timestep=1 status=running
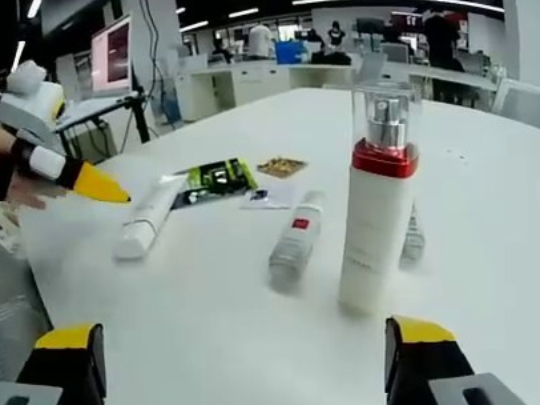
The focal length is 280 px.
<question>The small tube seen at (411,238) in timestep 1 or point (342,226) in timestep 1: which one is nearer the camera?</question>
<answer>small tube seen at (411,238) in timestep 1</answer>
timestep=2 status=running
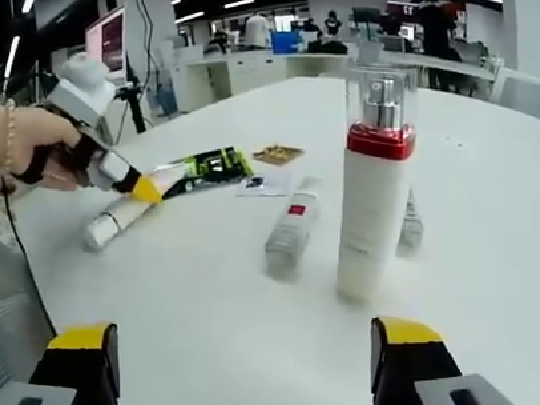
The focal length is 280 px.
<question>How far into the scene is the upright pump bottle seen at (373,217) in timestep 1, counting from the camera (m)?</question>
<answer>0.160</answer>
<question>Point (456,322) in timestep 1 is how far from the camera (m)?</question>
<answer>0.177</answer>
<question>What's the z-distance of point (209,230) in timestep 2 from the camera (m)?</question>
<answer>0.299</answer>
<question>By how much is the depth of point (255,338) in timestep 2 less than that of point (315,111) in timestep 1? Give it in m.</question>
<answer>0.599</answer>
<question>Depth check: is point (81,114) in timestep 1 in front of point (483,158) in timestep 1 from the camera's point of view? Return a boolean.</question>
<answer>false</answer>
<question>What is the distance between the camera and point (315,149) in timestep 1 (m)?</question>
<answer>0.516</answer>
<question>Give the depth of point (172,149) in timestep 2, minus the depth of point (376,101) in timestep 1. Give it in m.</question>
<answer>0.397</answer>
